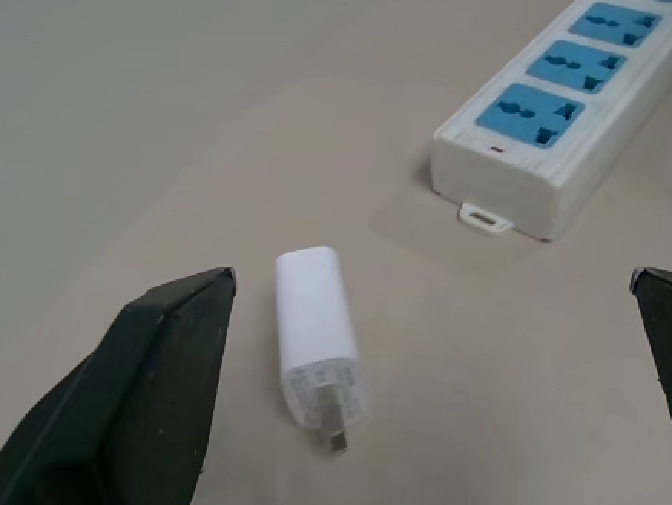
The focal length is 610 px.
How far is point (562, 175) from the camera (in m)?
0.230
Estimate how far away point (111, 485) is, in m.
0.061
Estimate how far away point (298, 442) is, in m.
0.206
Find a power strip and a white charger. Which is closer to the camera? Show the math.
Power strip: pixel (522, 155), depth ≈ 23.6 cm
White charger: pixel (318, 344), depth ≈ 19.1 cm
Depths: 19.1 < 23.6
Closer: white charger
